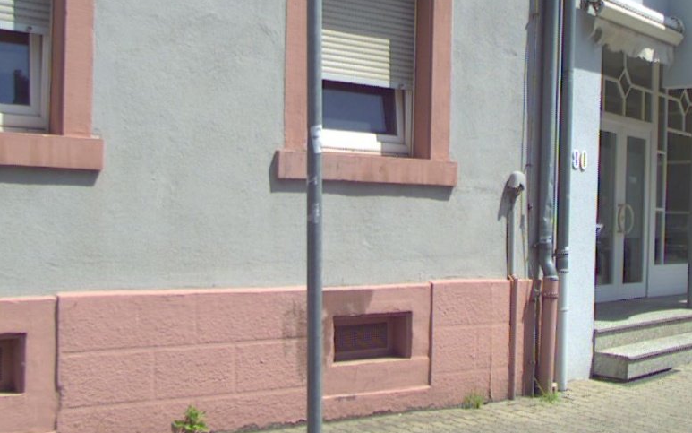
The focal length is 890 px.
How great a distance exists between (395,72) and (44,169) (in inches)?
104

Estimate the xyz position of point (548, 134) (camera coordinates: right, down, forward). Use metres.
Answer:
(1.55, -0.61, 6.86)

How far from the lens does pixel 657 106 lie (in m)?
11.2

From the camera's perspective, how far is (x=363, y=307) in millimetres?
5914

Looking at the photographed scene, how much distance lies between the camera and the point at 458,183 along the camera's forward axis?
6.44 m

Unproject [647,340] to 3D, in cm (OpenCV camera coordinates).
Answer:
(275, 109, 816)

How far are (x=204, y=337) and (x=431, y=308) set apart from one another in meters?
1.73

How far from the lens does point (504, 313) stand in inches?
261

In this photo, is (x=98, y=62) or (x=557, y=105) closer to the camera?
(x=98, y=62)

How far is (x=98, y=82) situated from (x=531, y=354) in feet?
12.4

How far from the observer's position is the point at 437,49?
633 centimetres

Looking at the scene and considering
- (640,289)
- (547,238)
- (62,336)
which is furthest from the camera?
(640,289)

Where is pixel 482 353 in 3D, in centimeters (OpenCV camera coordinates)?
(98, 96, 648)

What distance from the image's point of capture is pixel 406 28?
641 cm

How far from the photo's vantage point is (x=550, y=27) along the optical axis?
6835mm

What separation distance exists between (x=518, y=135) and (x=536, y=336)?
1485mm

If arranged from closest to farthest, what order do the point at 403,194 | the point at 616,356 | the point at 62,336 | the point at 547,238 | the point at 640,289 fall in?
1. the point at 62,336
2. the point at 403,194
3. the point at 547,238
4. the point at 616,356
5. the point at 640,289

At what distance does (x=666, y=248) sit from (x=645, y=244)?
55cm

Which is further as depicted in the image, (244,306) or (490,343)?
(490,343)

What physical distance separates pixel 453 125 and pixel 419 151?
309 millimetres

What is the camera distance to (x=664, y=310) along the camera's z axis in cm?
885

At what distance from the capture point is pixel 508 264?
22.0 ft

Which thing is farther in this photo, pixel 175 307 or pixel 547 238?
pixel 547 238
